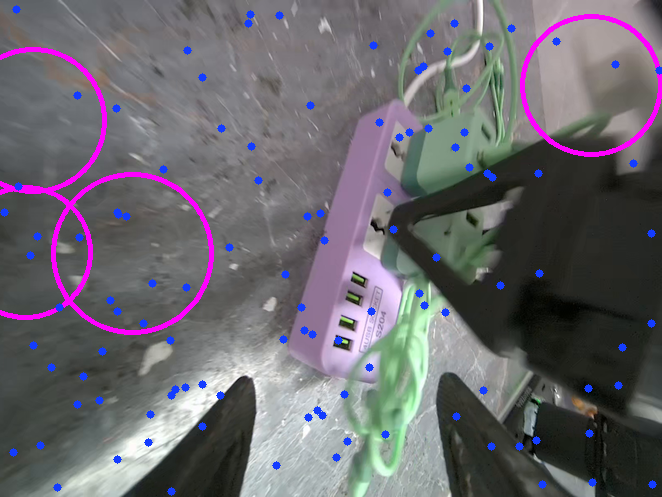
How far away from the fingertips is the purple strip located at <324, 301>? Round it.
approximately 2 inches

